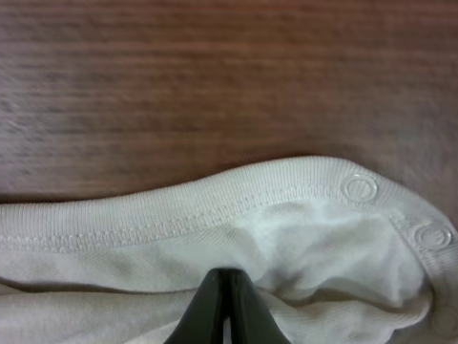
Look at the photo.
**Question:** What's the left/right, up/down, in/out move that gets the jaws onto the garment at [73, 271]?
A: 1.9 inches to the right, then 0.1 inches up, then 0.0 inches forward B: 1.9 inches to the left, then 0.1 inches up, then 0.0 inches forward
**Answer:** B

